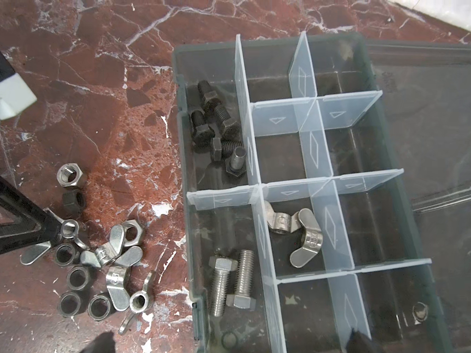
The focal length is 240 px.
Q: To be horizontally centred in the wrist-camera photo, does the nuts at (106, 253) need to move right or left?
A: right
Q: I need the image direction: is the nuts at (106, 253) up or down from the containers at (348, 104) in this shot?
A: down
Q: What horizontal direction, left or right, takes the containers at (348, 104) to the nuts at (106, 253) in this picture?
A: left
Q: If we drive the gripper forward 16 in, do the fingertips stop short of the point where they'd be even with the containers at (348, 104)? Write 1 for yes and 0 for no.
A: 0
